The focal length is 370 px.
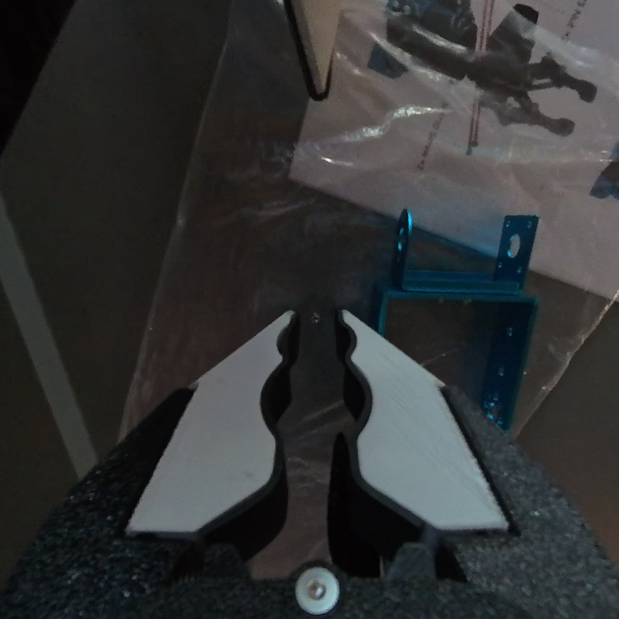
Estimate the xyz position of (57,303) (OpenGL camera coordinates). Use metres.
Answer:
(-0.105, 0.001, -0.161)

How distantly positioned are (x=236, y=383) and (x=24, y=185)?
12.3 centimetres

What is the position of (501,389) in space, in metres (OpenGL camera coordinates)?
(0.080, -0.034, -0.149)

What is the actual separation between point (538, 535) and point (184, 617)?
56 millimetres

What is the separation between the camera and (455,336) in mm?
160

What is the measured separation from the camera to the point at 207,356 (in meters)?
0.165

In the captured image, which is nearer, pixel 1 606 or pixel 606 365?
pixel 1 606

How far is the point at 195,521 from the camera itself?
0.061 meters

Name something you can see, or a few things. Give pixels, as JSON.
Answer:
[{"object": "bracket", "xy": [459, 280]}]

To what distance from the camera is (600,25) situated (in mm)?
134

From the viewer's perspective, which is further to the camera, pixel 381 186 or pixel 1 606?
pixel 381 186

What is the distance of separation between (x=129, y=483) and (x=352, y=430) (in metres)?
0.119

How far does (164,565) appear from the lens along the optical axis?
0.055 meters

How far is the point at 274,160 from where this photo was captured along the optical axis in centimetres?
14.7

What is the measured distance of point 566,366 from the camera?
6.34 inches

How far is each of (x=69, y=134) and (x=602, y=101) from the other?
19.2 centimetres

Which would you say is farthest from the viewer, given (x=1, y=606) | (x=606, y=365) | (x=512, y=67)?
(x=606, y=365)

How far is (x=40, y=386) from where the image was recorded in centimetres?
16.9
